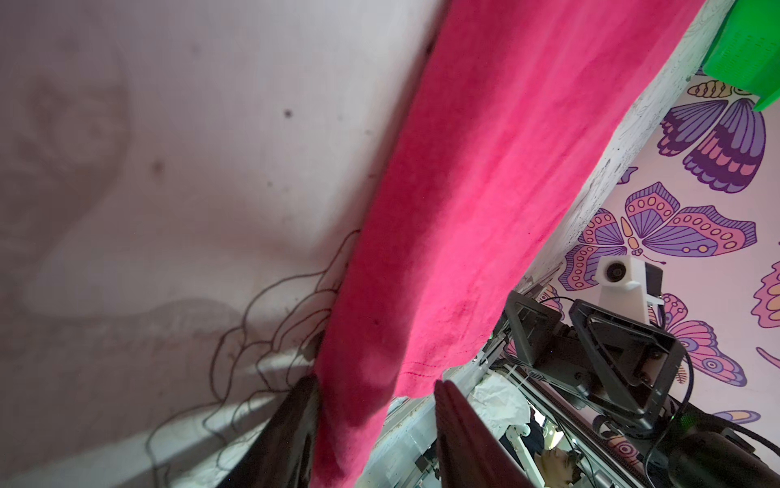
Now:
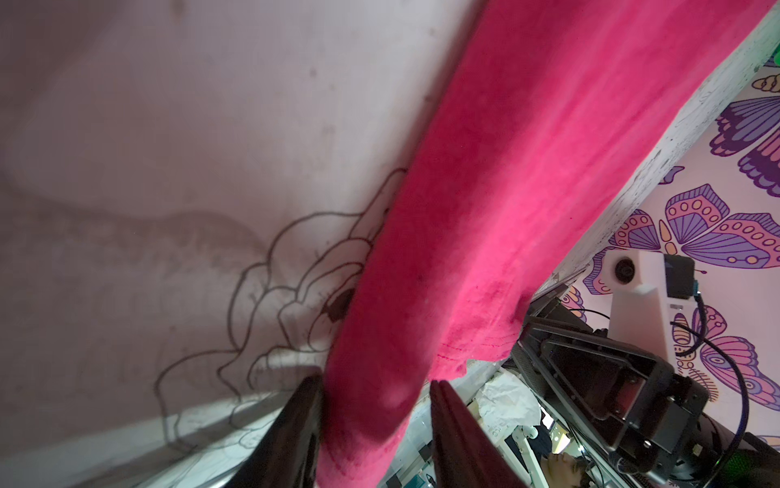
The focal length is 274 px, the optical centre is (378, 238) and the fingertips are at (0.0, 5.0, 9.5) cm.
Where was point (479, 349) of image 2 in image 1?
[455, 361]
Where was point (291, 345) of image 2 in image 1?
[271, 387]
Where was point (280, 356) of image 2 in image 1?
[261, 399]
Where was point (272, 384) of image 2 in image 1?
[255, 424]
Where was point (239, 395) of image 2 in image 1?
[225, 439]
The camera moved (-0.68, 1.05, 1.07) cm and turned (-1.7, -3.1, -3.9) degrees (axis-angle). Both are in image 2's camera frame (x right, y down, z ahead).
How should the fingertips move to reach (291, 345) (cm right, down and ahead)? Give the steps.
Same point in image 1: (271, 387)
Lens distortion: small, but non-square pixels can throw off triangulation
Estimated depth ≈ 7.8 cm
Right of the camera ≈ -2.5 cm
Down from the camera ≈ 2.8 cm
Offset = (right, down, depth) − fingertips = (-2.5, 2.8, 7.8) − (0.0, 5.0, 9.5) = (-2.5, -2.2, -1.7) cm
Between the fingers? no
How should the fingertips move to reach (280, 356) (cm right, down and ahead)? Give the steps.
Same point in image 1: (261, 399)
Lens distortion: small, but non-square pixels can throw off triangulation
Estimated depth ≈ 7.8 cm
Right of the camera ≈ -2.8 cm
Down from the camera ≈ 3.1 cm
Offset = (right, down, depth) − fingertips = (-2.8, 3.1, 7.8) − (0.0, 5.0, 9.5) = (-2.8, -1.9, -1.7) cm
Between the fingers? no
